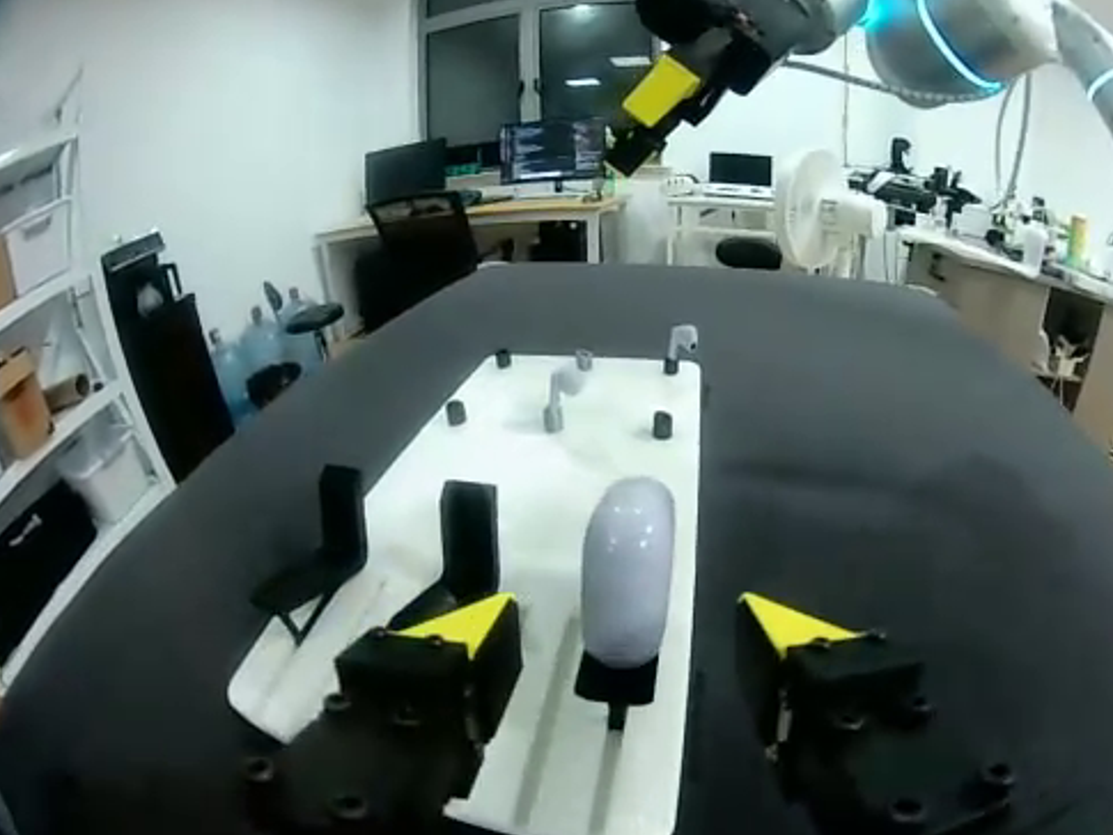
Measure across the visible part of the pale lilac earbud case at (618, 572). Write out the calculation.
True size ≈ 2.1 cm
Endpoints: (584, 570), (669, 575)
Apparent size = √((669 − 584)² + (575 − 570)²) = 85 px
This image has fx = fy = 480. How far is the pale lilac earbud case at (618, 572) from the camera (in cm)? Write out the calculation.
Distance = focal length × true size ÷ apparent size = 480 × 2.1 ÷ 85 = 11.9 cm
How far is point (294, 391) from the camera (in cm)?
33.9
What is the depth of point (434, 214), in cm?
167.6
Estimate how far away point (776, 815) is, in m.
0.096
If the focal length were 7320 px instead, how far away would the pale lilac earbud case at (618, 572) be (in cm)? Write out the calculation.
Distance = focal length × true size ÷ apparent size = 7320 × 2.1 ÷ 85 = 180.8 cm
